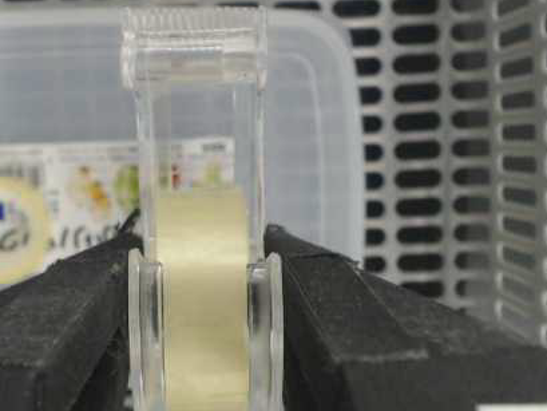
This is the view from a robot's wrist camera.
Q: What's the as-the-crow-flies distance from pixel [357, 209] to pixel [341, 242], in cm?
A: 1.5 cm
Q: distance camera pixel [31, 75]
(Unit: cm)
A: 34.4 cm
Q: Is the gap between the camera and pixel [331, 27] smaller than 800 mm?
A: yes
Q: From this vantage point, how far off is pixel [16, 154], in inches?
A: 13.4 in
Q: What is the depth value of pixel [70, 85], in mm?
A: 346 mm
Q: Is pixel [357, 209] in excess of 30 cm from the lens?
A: yes
